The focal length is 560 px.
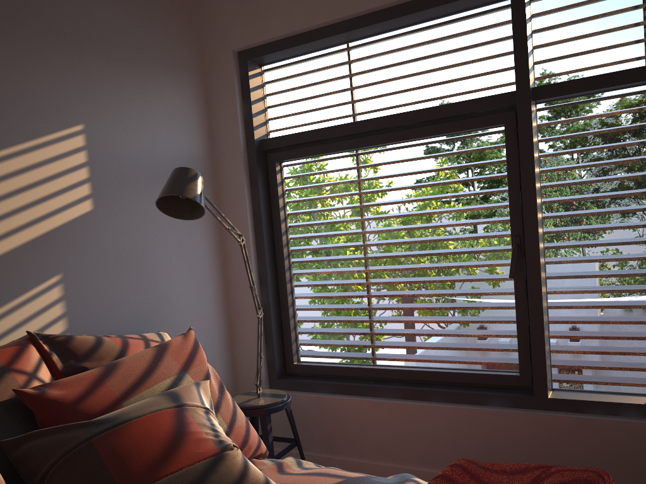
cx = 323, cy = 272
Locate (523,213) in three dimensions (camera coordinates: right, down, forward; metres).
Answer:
(0.89, -0.26, 2.49)

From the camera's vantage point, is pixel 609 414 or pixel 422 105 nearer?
pixel 609 414

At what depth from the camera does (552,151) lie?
252 cm

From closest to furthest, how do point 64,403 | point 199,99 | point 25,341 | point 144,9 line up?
1. point 64,403
2. point 25,341
3. point 144,9
4. point 199,99

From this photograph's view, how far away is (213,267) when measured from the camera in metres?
3.18

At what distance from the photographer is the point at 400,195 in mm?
2890

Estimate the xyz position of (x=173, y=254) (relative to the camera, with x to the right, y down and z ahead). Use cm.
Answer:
(-78, -10, 291)

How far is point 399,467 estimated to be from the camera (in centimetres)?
285

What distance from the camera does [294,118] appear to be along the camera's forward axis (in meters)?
3.15

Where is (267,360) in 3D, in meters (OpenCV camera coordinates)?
(-0.33, 0.52, 3.27)

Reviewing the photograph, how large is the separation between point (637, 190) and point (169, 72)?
91.5 inches

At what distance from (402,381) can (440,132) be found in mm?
1296

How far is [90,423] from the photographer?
1.62 m

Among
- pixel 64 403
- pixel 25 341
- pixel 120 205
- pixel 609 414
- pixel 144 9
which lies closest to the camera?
pixel 64 403

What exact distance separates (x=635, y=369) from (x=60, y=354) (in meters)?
2.37

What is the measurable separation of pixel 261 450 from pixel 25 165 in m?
1.46

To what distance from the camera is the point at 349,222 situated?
305 cm

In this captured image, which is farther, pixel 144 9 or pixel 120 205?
pixel 144 9

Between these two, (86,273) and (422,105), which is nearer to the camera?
(86,273)

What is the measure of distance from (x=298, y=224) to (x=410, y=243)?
68cm

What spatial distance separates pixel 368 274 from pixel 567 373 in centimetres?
109

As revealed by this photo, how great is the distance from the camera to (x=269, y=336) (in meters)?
3.24

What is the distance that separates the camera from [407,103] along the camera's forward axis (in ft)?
9.26
